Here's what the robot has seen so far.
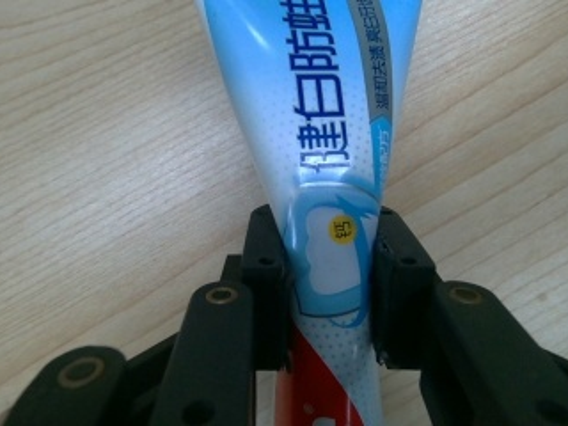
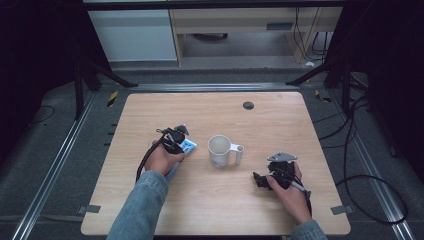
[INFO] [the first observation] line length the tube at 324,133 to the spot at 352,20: 22 millimetres.
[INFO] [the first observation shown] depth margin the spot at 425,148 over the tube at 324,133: 43 millimetres.
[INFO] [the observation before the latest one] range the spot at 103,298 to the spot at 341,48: 105 millimetres.
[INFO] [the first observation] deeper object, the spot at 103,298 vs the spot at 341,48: The spot at 103,298.
